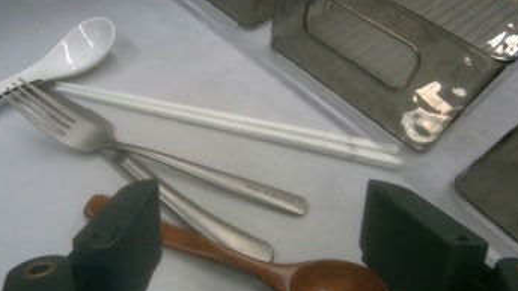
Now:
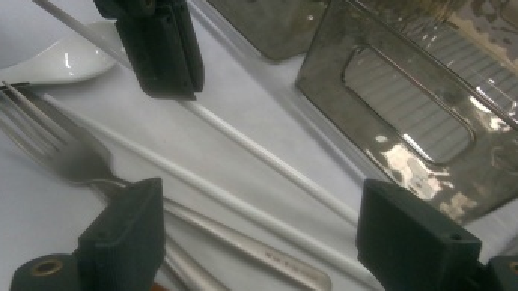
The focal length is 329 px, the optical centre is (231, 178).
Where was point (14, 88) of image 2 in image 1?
[31, 85]
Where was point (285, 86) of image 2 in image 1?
[262, 48]
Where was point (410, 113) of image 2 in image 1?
[365, 47]
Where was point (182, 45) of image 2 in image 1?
moved
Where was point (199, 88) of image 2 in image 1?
moved
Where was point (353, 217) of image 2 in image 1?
[328, 150]
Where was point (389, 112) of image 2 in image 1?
[348, 50]
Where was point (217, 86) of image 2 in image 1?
[200, 58]
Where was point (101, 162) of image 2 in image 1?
[105, 132]
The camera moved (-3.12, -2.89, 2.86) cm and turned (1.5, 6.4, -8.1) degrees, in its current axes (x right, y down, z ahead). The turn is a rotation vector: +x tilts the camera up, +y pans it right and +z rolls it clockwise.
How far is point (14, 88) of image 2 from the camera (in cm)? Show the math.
In image 1: (31, 85)
Lens distortion: small
Without the rotation = (31, 85) rotated by (-1.5, -6.4, 8.1) degrees = (-5, 56)
Disparity in y = 56 - 88 = -32 px
Pixels from centre = 56 - 178 = -122 px
Depth = (focal length * move down - pixels from centre * move ahead) / disparity = (329 * (-2.89) - (-122) * 2.86) / (-32) = (-950.81 - (-348.92)) / (-32) = -601.89 / (-32) = 18.8 cm
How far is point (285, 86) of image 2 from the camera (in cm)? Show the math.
In image 1: (262, 48)
Lens distortion: small
Without the rotation = (262, 48) rotated by (-1.5, -6.4, 8.1) degrees = (242, 62)
Disparity in x = 242 - 285 = -43 px
Pixels from centre = 242 - 231 = 11 px
Depth = (focal length * move right - pixels from centre * move ahead) / disparity = (329 * (-3.12) - 11 * 2.86) / (-43) = (-1026.48 - 31.46) / (-43) = -1057.94 / (-43) = 24.6 cm
